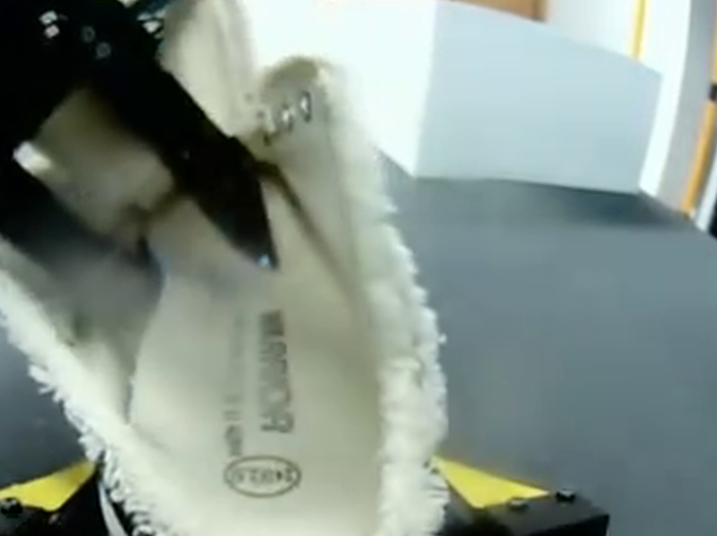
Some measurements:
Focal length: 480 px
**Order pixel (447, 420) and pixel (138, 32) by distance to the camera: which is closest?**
Pixel (138, 32)

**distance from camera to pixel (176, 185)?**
~156 millimeters

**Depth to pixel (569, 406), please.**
~168 millimeters

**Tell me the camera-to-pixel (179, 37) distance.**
~139 millimeters

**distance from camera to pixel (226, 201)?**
~160 millimeters

